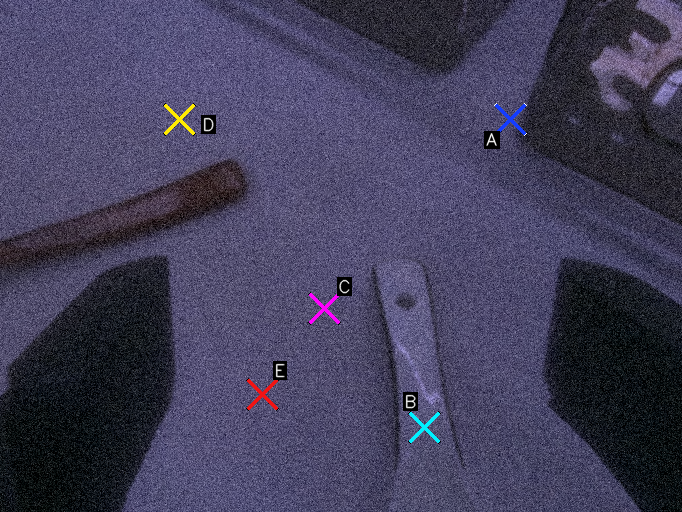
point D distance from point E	0.115 m
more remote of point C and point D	Point D
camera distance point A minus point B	0.063 m
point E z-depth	0.179 m
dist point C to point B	0.050 m
